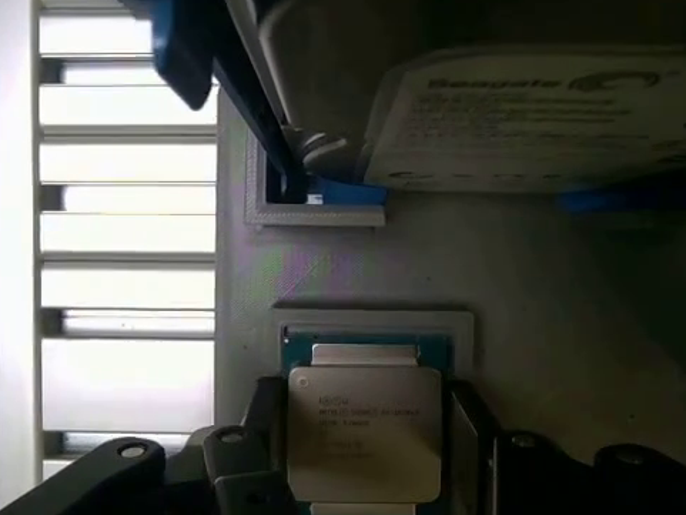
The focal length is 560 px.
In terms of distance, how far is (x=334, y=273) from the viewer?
168 millimetres

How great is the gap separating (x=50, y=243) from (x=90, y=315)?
0.088 ft

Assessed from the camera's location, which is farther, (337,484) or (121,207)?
(121,207)

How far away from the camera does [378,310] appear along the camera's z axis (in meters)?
0.169

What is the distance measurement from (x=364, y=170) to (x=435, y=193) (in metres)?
0.051

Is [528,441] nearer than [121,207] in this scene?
Yes

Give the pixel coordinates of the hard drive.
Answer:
(545, 116)

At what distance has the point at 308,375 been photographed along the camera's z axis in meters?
0.145

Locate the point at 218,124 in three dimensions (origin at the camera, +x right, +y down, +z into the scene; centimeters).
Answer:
(-3.8, -4.0, 16.7)

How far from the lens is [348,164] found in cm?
11.2

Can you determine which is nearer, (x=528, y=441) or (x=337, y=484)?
(x=528, y=441)

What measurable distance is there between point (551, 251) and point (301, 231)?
74mm

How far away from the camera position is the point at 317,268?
0.552 ft

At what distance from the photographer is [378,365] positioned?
14.7 cm

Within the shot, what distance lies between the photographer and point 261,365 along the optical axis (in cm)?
16.9

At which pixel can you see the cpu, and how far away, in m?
[365,431], 0.143 m

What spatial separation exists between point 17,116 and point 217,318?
9.2cm

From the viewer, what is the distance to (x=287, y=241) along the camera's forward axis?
16.8 centimetres

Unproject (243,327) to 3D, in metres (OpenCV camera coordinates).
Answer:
(-0.030, 0.021, 0.169)
